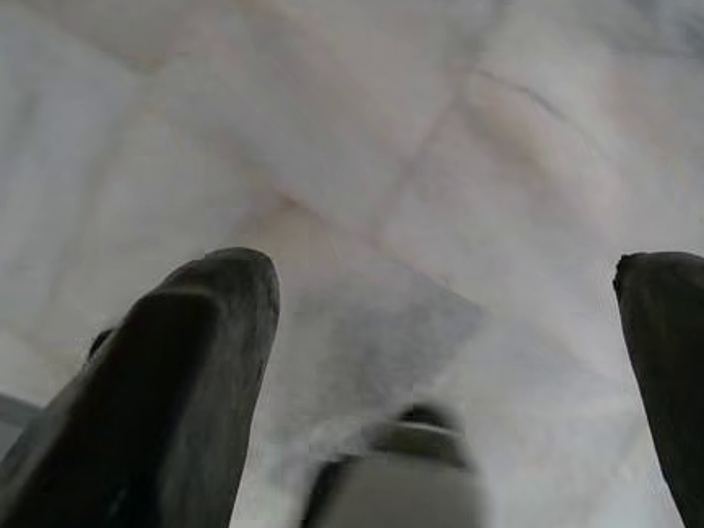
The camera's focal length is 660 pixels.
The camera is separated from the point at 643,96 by twenty-four inches.
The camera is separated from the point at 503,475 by twenty-five inches.
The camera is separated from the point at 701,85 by twenty-four inches.
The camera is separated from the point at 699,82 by twenty-four inches.
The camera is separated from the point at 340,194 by twenty-five inches.
